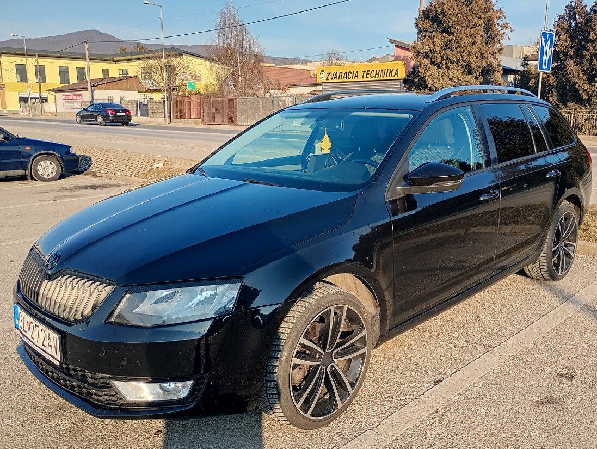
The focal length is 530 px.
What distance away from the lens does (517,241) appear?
4156mm

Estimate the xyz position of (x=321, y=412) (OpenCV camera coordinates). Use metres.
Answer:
(0.12, 0.97, 2.74)

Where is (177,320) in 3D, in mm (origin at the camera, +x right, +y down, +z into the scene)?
(-533, 423, 2336)

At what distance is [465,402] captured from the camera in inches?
118

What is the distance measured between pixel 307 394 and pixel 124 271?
3.56 ft

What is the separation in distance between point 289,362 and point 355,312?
49 centimetres

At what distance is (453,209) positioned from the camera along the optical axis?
11.2 feet

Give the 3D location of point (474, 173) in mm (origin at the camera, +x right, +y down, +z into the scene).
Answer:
(1229, -353, 3674)

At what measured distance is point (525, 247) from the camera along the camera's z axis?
432cm

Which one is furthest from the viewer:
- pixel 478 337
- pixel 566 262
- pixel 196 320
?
pixel 566 262

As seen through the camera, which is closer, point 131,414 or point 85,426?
point 131,414

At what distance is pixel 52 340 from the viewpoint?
2557mm

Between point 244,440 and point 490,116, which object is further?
point 490,116

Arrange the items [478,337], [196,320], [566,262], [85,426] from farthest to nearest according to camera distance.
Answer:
[566,262], [478,337], [85,426], [196,320]

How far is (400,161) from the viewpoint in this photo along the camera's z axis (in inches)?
125

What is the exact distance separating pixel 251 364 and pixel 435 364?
1.52m

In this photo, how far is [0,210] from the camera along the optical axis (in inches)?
340

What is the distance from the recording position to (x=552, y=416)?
2830 millimetres

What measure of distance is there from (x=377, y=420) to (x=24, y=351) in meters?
2.01

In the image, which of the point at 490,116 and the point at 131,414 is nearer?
the point at 131,414

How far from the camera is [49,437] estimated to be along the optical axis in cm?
271

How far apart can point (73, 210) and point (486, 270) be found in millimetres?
6707

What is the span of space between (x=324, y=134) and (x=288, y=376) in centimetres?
193
